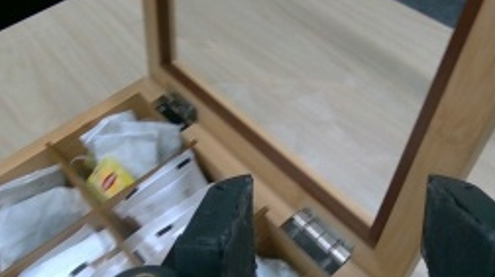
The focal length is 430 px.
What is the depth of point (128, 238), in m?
0.251
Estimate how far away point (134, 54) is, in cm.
44.3
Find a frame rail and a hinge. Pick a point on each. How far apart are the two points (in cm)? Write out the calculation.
Frame rail: pixel (464, 110), depth ~ 14.0 cm
Hinge: pixel (315, 236), depth ~ 22.4 cm
Gap across the image ~ 7.0 cm
Depth gap = 22.4 - 14.0 = 8.4 cm
Straight-line distance = sqrt(gap across the image**2 + depth gap**2) = sqrt(7.0**2 + 8.4**2) = 10.9 cm
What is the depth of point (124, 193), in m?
0.248
